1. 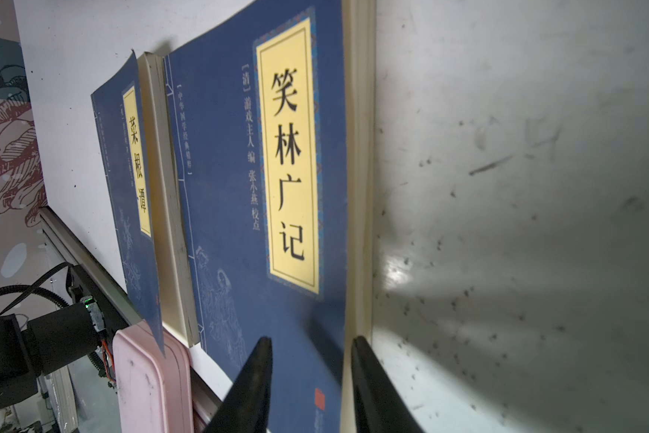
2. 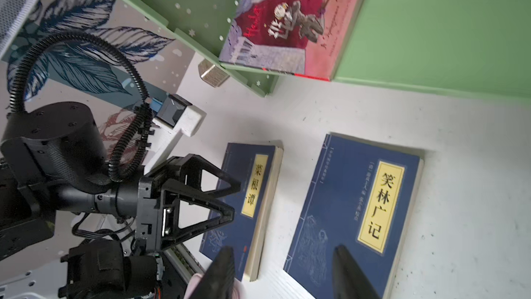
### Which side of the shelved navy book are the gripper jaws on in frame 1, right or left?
Right.

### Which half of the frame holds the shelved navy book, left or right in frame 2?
Right.

